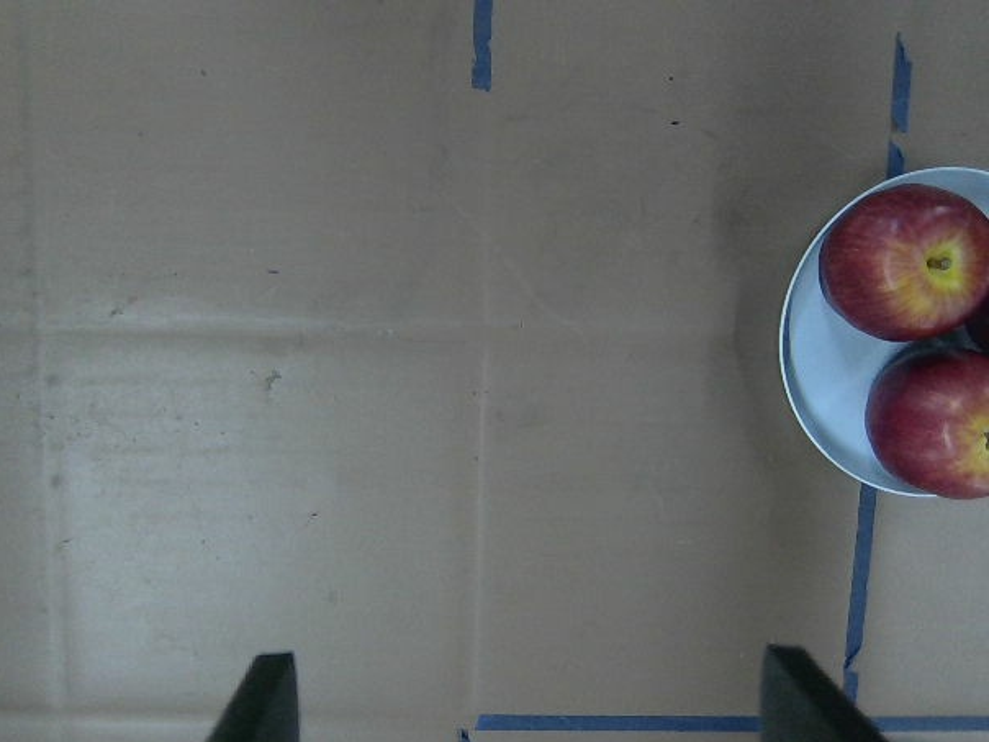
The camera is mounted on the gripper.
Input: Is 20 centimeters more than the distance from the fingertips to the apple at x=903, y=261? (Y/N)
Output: N
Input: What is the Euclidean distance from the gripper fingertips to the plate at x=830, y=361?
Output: 34.3 centimeters
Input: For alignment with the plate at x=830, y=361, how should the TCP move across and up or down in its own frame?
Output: right 19.4 centimeters, up 5.1 centimeters
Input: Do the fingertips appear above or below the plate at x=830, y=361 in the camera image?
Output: below
